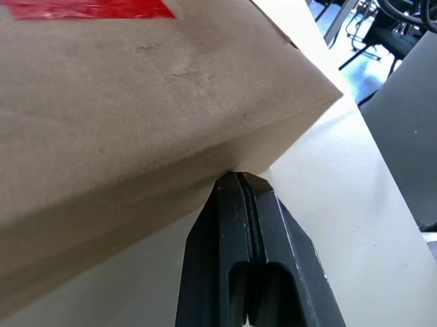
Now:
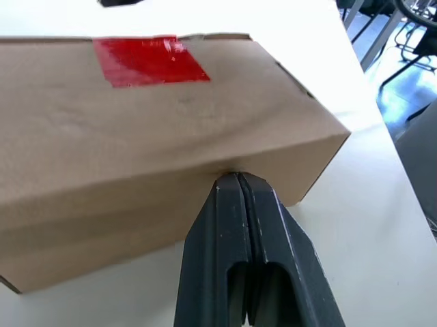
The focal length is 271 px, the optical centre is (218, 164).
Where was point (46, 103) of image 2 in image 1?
out of view
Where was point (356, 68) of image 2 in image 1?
[319, 41]
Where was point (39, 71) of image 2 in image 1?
out of view
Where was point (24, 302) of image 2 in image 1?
out of view
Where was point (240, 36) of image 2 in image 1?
out of view
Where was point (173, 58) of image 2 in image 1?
out of view
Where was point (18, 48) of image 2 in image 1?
out of view
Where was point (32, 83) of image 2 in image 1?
out of view
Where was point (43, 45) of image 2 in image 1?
out of view
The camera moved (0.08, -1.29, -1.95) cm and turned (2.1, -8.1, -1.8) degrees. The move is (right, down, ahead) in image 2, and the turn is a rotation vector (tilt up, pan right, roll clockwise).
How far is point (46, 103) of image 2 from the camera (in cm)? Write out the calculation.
Match in image 1: out of view, so can't triangulate
Depth ≈ 9.8 cm
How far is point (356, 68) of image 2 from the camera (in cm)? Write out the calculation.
Match in image 1: (319, 41)
Lens distortion: small
Corrected for the turn = (319, 41) rotated by (-2.1, 8.1, 1.8) degrees = (367, 49)
Disparity in y = 49 - 68 = -19 px
Pixels from centre = 49 - 164 = -115 px
Depth = (focal length · move down - pixels from centre · move ahead) / disparity = (271 · (-1.29) - (-115) · (-1.95)) / (-19) = (-349.59 - 224.25) / (-19) = -573.84 / (-19) = 30.2 cm
